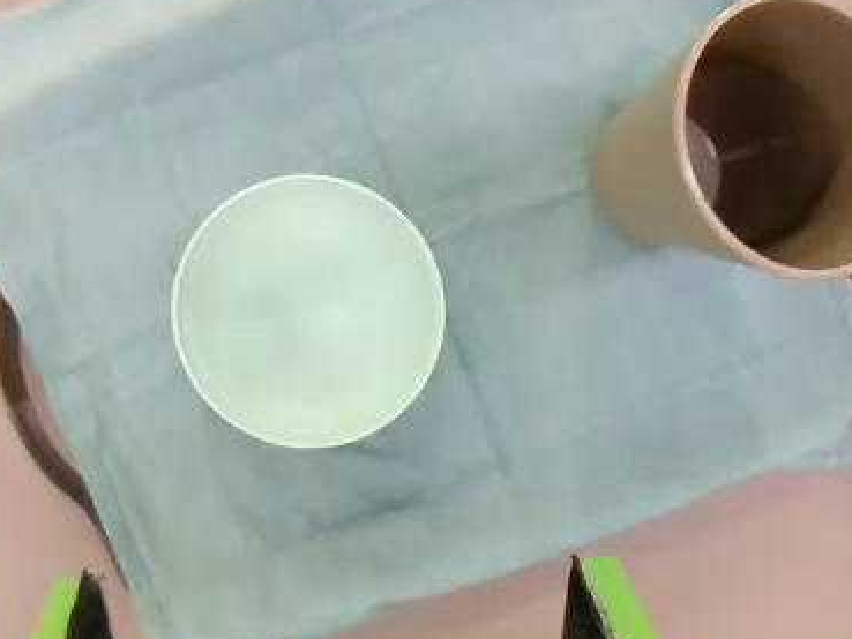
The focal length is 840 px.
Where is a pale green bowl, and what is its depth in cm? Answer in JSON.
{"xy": [310, 310], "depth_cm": 39.3}
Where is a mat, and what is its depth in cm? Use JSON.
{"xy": [437, 40], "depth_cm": 37.5}
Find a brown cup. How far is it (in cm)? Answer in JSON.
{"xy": [765, 132], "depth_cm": 34.5}
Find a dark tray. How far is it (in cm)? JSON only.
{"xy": [17, 407], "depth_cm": 38.4}
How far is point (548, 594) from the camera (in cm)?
42.0
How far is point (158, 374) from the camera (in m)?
0.405
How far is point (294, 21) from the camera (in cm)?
36.9
